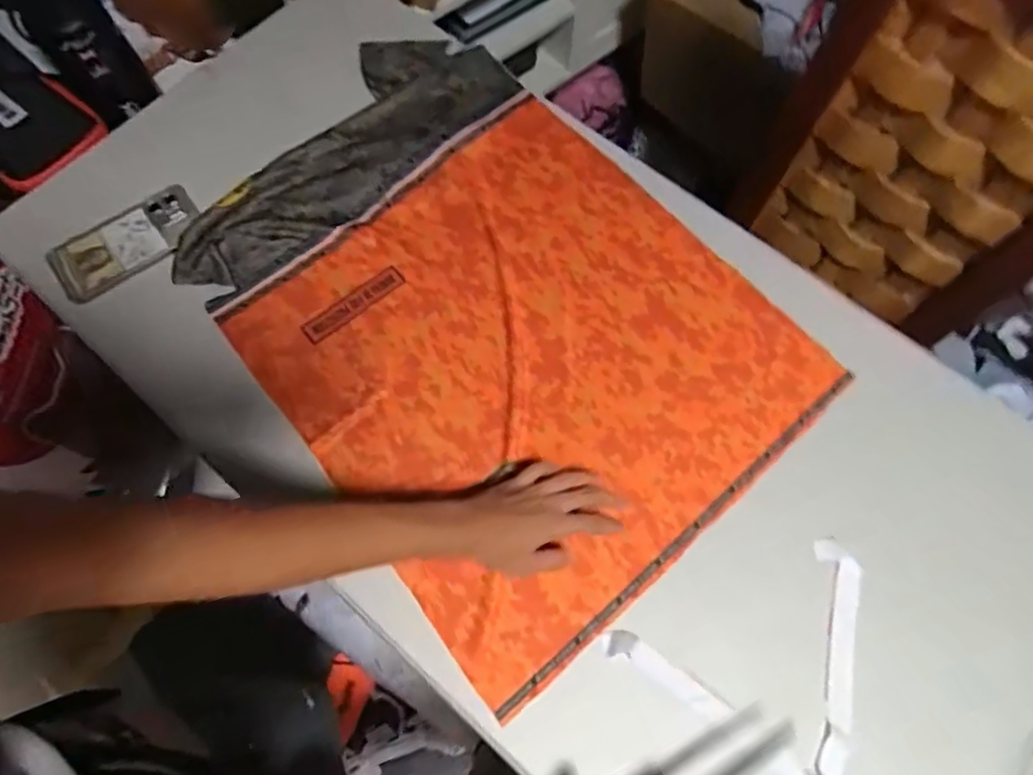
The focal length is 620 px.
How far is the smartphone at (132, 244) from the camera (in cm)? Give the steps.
Edge pixels: (58, 282), (195, 205)
Real span across the view ≈ 18.2 cm
Span in pixels = √((195 − 58)² + (282 − 205)²) = 157 px
Distance = focal length × real span / span in pixels = 620 × 18.2 / 157 = 71.9 cm
